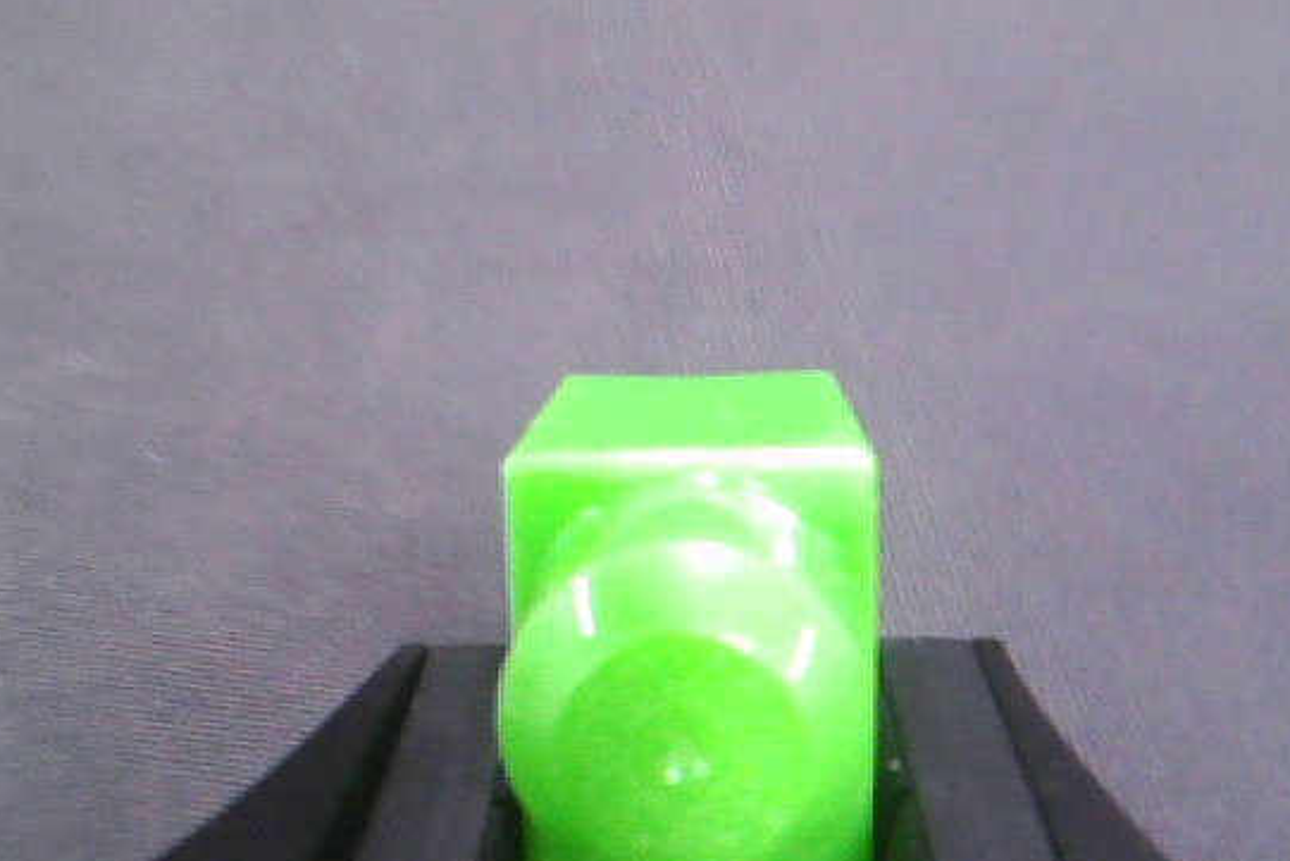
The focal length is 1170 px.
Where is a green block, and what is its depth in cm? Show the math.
Location: (687, 695)
Edges: (501, 691), (873, 691)
Apparent span = 873 - 501 = 372 px
Physical span ~ 2.9 cm
Distance from the camera = focal length * physical span / apparent span = 1170 * 2.9 / 372 = 9.1 cm
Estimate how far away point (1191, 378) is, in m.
0.336
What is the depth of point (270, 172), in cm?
35.6
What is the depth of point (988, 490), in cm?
31.2
